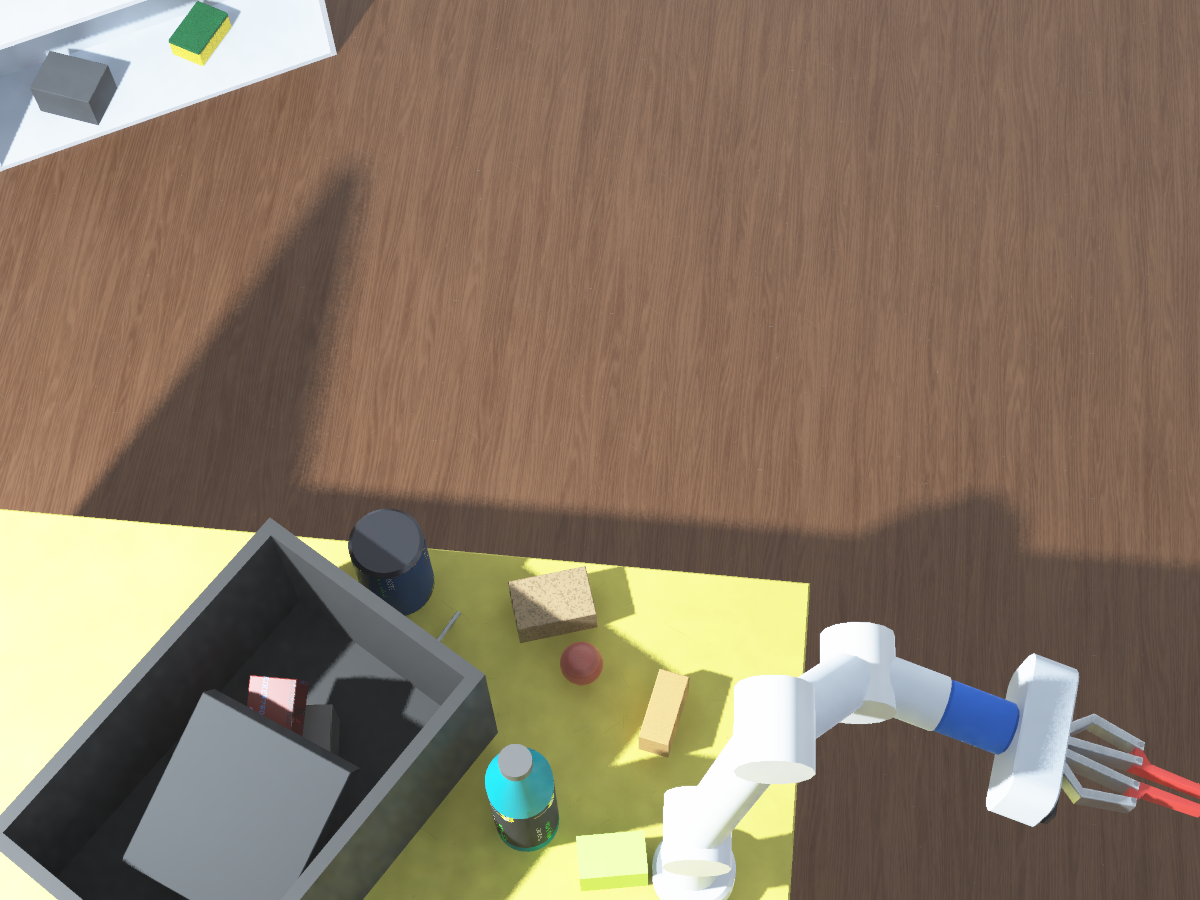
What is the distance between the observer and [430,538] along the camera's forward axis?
272.7cm

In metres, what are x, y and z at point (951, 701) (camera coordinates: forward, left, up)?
(1.511, -0.276, -0.198)

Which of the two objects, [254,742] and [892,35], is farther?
[892,35]

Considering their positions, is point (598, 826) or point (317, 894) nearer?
point (317, 894)

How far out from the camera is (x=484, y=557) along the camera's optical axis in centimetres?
197.1

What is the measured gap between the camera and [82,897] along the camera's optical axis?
182.2cm

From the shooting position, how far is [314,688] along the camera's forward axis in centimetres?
190.9

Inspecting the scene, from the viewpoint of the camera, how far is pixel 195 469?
278.3 centimetres

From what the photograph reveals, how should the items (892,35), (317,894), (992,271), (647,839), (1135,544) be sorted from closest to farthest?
(317,894)
(647,839)
(1135,544)
(992,271)
(892,35)

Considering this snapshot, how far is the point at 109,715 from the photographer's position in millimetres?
1728

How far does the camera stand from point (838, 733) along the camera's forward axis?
258.8 cm

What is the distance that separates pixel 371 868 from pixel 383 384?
3.826ft

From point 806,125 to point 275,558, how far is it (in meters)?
1.479

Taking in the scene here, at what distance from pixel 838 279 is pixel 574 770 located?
1239 mm

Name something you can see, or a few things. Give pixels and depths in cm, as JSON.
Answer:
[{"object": "box", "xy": [553, 604], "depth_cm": 190.5}, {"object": "block", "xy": [612, 860], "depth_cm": 178.1}]

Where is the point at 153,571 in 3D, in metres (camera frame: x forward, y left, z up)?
(1.971, 0.458, -0.125)

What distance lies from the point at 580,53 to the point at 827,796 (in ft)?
4.170

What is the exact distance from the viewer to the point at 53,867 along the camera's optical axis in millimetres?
1812
